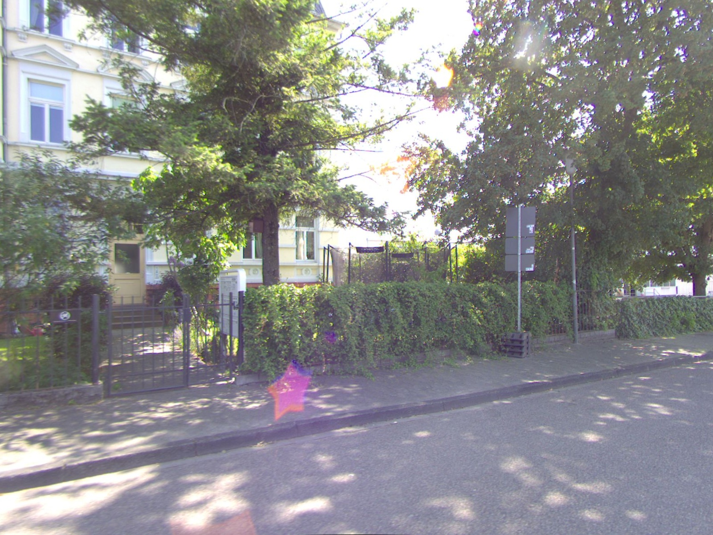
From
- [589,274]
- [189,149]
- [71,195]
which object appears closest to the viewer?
[189,149]

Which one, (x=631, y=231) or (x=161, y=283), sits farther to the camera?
(x=161, y=283)

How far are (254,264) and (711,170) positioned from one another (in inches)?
602

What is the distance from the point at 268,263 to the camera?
8948mm

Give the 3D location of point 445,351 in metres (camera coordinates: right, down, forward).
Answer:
(1.74, 1.58, 8.56)

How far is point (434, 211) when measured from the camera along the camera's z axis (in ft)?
49.1

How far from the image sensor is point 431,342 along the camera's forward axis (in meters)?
9.10

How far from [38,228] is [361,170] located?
17.8ft

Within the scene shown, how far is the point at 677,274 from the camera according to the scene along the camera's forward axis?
625 inches

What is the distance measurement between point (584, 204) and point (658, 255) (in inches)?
249

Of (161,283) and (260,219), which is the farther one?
(161,283)

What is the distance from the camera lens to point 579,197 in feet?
35.1

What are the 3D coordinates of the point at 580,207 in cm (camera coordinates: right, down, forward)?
(637, -163, 1243)

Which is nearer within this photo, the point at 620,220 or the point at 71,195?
the point at 71,195

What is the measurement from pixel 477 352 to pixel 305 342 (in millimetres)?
3774

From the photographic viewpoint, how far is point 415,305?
8051 mm

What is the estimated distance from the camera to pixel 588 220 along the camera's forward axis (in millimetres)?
10478

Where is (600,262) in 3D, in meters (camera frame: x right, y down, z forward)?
(6.46, -0.12, 11.60)

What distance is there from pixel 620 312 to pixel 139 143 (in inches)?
465

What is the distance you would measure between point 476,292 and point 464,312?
18.8 inches

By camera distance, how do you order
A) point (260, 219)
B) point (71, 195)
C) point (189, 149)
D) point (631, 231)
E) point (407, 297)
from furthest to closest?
point (631, 231)
point (260, 219)
point (407, 297)
point (71, 195)
point (189, 149)

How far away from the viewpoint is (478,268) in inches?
572

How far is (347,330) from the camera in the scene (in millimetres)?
7280
